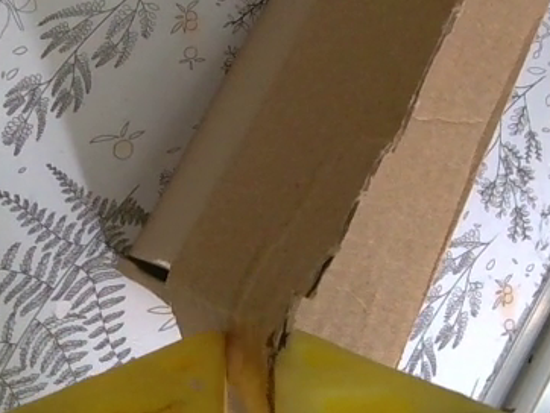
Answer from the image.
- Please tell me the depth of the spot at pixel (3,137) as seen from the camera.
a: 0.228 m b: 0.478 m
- a
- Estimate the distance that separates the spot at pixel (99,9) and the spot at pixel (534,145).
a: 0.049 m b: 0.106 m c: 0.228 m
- c
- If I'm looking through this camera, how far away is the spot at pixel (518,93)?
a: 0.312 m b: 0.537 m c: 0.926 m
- a
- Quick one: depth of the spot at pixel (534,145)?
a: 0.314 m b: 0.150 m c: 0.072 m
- a
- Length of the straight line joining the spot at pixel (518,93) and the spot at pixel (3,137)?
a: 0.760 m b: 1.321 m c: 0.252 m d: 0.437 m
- c
